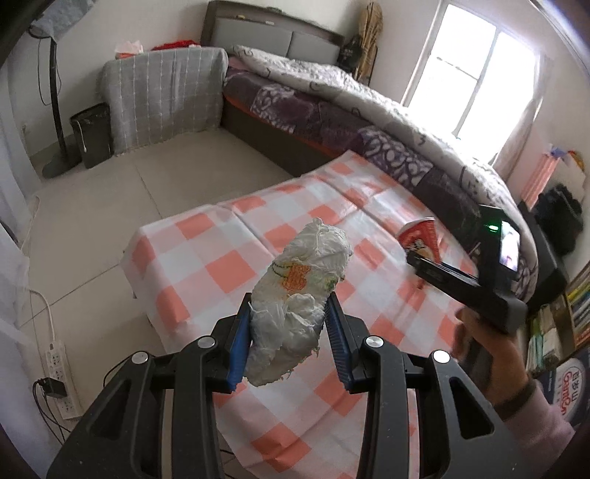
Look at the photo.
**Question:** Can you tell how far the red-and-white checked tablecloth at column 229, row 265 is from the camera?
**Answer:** 32.5 cm

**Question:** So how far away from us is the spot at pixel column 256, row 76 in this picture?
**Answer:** 96.7 cm

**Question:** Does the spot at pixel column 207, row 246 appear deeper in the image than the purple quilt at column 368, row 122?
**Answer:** no

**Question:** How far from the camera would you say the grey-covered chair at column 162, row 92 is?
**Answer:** 81.3 cm

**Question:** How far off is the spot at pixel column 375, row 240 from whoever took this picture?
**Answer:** 43.8 cm

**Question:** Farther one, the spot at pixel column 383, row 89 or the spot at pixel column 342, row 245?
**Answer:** the spot at pixel column 383, row 89

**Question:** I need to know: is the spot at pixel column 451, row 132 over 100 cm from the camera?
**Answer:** yes

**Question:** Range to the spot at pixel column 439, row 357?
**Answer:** 6.1 cm

